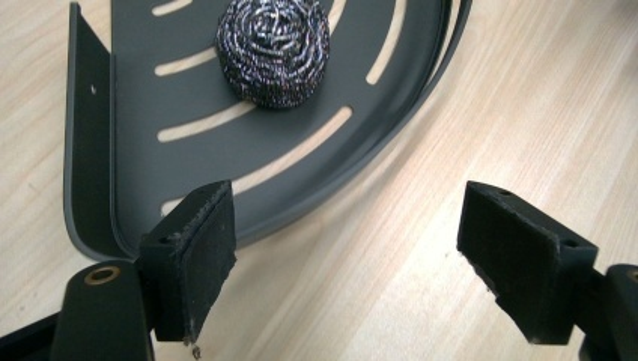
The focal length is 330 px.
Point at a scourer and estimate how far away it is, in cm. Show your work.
Position in the image: (273, 50)
Edge pixels: (218, 54), (328, 54)
Size in the image = 328 - 218 = 110 px
Real size ≈ 5.4 cm
Depth = focal length × real size / size in the image = 330 × 5.4 / 110 = 16.2 cm
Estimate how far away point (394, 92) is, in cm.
20.0
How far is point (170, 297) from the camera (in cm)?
6.7
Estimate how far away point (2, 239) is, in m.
0.15
